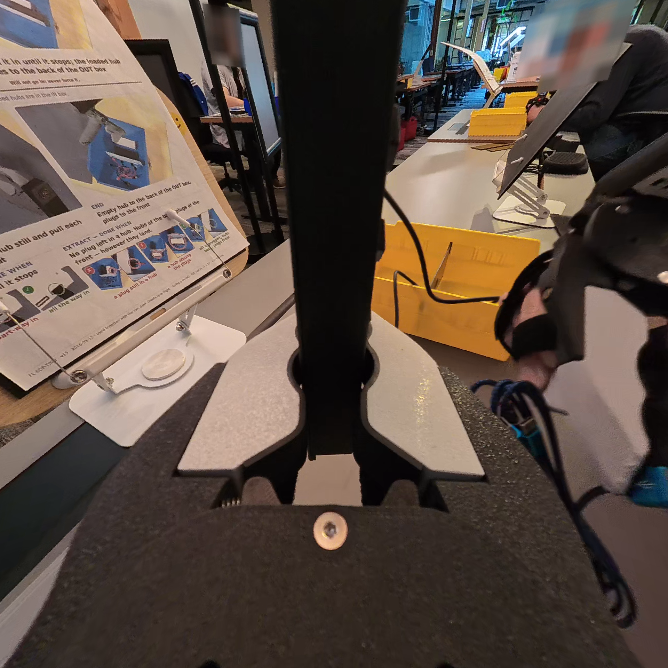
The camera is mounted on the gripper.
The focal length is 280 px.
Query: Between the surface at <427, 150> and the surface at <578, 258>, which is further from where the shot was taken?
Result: My answer is the surface at <427, 150>.
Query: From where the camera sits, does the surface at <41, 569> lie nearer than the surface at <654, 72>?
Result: Yes.
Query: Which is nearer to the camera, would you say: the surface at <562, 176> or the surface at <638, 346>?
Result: The closer one is the surface at <638, 346>.
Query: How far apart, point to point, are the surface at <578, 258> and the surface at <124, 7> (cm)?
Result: The distance is about 331.8cm.
